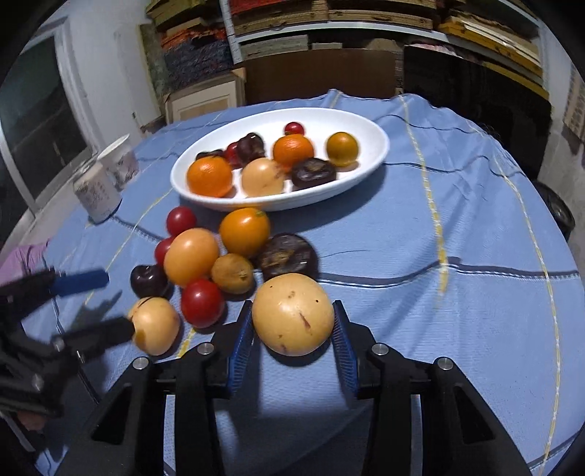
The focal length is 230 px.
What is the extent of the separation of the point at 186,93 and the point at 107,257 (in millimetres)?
1452

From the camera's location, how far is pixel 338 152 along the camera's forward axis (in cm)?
20.6

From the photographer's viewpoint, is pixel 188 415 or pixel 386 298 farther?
pixel 386 298

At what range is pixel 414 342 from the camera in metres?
0.102

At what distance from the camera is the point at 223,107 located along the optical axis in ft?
3.611

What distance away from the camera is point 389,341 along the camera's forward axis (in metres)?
0.105

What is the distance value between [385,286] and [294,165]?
0.128 meters

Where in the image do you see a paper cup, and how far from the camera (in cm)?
(119, 157), 27.8 cm

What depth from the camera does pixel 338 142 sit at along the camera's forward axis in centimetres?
20.3

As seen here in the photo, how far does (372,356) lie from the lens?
0.073 meters

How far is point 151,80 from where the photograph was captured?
0.995m

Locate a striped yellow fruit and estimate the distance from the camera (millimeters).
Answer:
(155,326), 114 millimeters

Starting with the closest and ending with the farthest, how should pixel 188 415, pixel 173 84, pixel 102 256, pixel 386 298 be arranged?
pixel 188 415, pixel 386 298, pixel 102 256, pixel 173 84

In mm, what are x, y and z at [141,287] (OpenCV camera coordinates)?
(-111, 28, 135)

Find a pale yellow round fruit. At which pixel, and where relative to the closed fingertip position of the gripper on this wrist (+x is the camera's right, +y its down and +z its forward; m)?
(293, 315), offset (-0.001, -0.008, -0.033)

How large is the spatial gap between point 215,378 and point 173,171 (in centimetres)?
23.4

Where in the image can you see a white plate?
(377,154)

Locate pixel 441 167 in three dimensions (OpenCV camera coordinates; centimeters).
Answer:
(18.2, -10.1, 22.2)

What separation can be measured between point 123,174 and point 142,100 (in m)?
1.336

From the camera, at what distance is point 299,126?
269mm

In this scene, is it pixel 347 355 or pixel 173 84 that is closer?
pixel 347 355

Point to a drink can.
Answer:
(95, 194)
